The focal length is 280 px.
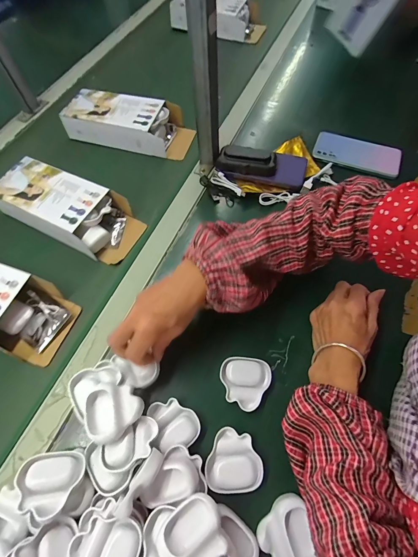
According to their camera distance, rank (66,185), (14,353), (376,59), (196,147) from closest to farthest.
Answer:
(14,353), (66,185), (196,147), (376,59)

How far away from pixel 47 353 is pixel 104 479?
0.594ft

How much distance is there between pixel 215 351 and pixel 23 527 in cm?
28.4

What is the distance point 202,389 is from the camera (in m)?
0.39

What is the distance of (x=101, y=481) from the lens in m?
0.30

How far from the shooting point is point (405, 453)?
249 millimetres

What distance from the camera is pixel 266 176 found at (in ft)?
1.67

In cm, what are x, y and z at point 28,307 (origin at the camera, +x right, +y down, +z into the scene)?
(-26.5, 4.3, 41.4)

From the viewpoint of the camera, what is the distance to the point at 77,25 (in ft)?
3.56

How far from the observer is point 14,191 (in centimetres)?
46.8

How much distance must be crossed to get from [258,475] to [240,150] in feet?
1.63

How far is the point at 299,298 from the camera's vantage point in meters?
0.45

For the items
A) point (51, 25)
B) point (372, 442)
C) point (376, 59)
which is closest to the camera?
point (372, 442)

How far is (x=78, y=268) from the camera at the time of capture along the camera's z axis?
0.46 metres

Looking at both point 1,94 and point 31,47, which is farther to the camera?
point 31,47

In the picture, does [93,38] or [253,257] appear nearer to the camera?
[253,257]

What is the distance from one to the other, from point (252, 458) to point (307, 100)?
100.4cm

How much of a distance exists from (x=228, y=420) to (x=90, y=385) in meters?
0.18

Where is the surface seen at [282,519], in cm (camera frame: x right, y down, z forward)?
(7.7, 25.3, 29.7)

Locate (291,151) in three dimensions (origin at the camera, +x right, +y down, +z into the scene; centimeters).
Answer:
(16.1, -24.8, 55.3)

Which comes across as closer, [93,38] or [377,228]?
[377,228]

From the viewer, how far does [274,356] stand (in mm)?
387

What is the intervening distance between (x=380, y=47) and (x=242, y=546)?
2.809 ft
